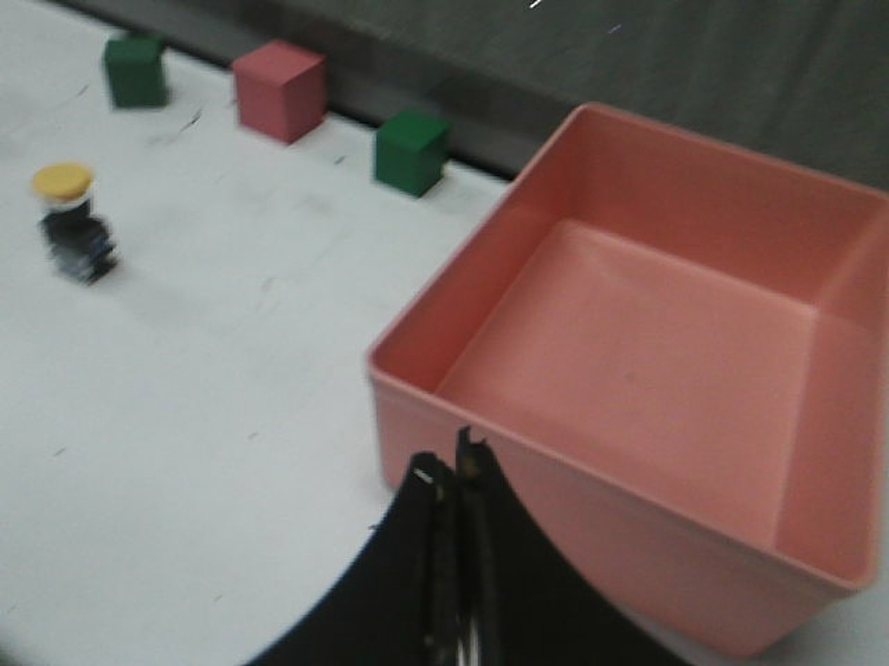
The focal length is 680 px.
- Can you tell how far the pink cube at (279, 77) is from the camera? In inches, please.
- 23.9in.
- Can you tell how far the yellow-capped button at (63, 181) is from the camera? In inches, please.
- 17.9in.
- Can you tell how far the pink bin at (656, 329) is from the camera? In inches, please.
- 19.8in.
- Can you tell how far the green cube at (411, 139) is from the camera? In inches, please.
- 22.7in.
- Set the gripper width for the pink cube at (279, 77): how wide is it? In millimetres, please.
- 81mm.
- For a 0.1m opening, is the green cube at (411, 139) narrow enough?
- Yes.
